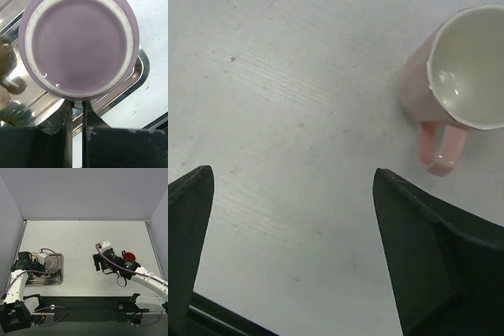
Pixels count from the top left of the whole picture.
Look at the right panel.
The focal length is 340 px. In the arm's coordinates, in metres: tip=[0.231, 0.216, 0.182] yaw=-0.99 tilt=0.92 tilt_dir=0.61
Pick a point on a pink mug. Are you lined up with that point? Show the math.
Pink mug: pixel (479, 67)
Going straight down, the gripper lands at: (302, 160)
Gap right in the image ~ 0.149 m
Gap up in the image ~ 0.080 m
Image right, in the arm's axes = (cos(yaw), sin(yaw)) = (cos(-0.99), sin(-0.99)) = (0.549, -0.836)
Image up, in the arm's axes = (-sin(yaw), cos(yaw)) = (0.836, 0.549)
Move = gap right * image right + gap up * image up = 0.149 * (0.549, -0.836) + 0.080 * (0.836, 0.549) = (0.149, -0.081) m
New position = tip + move = (0.231, 0.216) + (0.149, -0.081) = (0.380, 0.135) m
Length of the move = sqrt(0.149**2 + (-0.081)**2) = 0.170 m
Lined up (within 0.02 m)? 0.170 >= 0.02, so no
